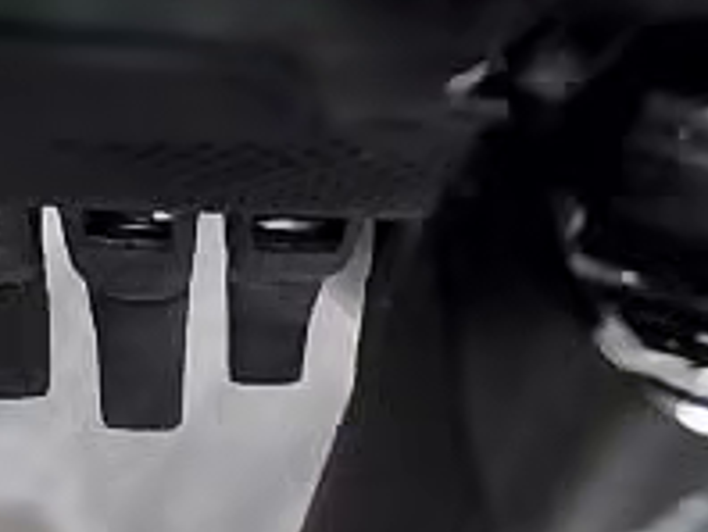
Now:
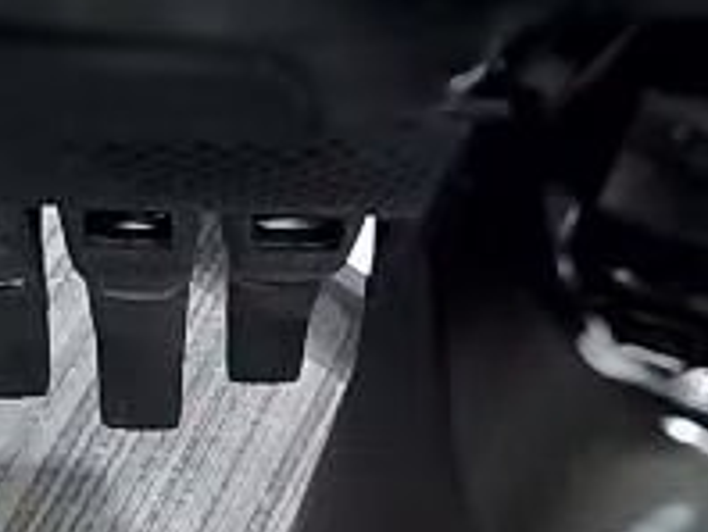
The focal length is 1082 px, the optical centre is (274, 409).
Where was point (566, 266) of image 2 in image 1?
on the gripper
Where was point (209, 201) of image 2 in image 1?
on the gripper
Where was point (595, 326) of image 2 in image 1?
on the gripper
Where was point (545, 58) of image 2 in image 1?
on the gripper
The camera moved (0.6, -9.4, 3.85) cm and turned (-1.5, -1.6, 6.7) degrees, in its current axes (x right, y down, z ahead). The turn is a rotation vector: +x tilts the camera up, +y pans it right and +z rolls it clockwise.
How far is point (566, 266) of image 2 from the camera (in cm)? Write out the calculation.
Match in image 1: it moves with the camera, so can't triangulate
Depth by eye ≈ 6.7 cm
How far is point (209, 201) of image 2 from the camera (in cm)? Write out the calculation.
Match in image 1: it moves with the camera, so can't triangulate
Depth by eye ≈ 8.1 cm
